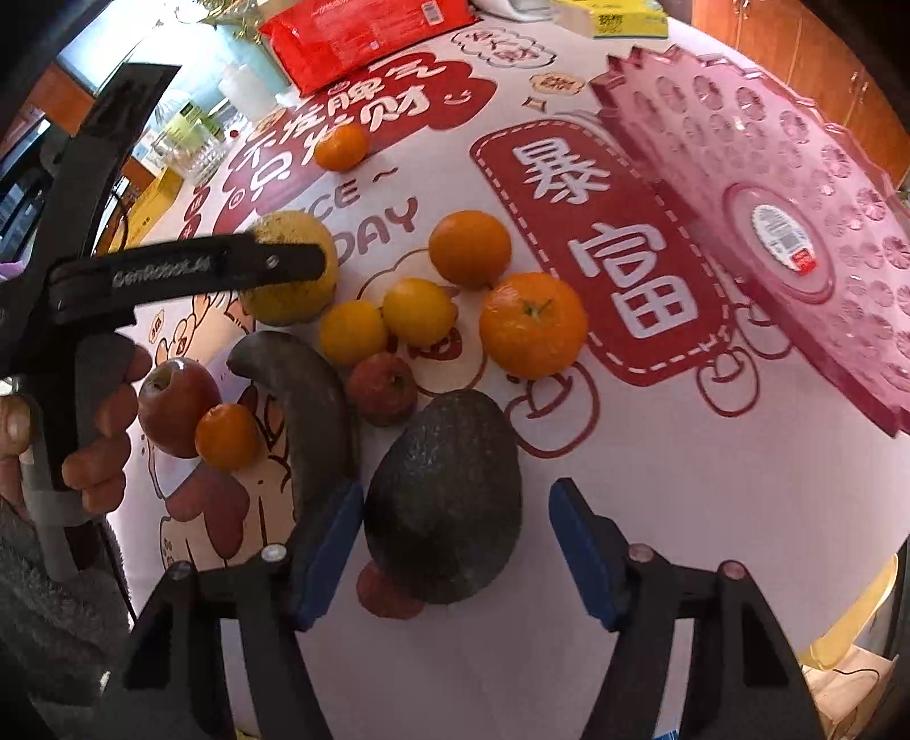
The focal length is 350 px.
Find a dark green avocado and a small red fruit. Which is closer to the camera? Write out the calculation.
Dark green avocado: at (444, 501), depth ~ 10.2 cm
Small red fruit: at (382, 387), depth ~ 14.8 cm
Compare the depths: 10.2 < 14.8
Closer: dark green avocado
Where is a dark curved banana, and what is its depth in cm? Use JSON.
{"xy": [307, 398], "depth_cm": 15.3}
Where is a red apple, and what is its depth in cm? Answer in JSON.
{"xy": [176, 410], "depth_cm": 16.0}
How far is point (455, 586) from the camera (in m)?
0.102
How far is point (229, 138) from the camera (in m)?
0.372
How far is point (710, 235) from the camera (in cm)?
14.7
